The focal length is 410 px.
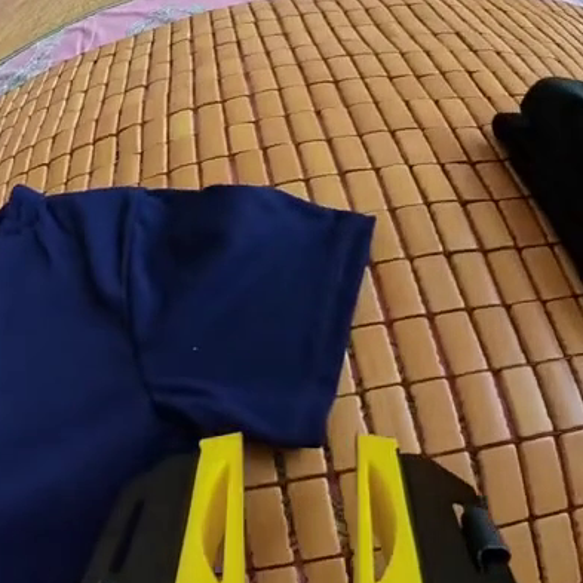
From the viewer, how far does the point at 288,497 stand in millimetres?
178

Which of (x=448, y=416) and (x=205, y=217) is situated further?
(x=205, y=217)

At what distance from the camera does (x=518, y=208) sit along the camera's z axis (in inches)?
10.04

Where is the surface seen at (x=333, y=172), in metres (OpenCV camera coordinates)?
(0.027, -0.082, 0.286)

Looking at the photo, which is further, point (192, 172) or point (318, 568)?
point (192, 172)

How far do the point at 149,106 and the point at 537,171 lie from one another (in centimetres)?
31.8

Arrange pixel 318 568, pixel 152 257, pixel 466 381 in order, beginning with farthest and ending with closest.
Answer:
1. pixel 152 257
2. pixel 466 381
3. pixel 318 568

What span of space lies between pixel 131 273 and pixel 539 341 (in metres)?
0.240

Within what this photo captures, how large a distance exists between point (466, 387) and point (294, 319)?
3.81 inches

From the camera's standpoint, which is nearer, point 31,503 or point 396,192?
point 31,503

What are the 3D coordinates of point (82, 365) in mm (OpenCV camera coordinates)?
(-124, 37, 228)

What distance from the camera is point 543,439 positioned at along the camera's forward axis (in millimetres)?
176

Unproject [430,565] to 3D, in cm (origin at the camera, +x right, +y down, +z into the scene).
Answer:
(2.7, 5.0, 6.3)

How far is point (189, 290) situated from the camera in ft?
0.789

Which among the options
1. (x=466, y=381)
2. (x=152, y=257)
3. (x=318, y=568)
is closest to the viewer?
(x=318, y=568)

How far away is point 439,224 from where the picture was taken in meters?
0.253

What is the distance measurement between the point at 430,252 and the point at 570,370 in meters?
0.103

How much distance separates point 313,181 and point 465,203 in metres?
0.099

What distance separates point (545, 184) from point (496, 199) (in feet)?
0.112

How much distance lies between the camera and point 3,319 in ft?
0.864

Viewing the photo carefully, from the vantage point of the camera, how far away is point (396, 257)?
0.798 feet

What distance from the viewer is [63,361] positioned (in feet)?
0.764

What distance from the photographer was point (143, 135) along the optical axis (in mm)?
347
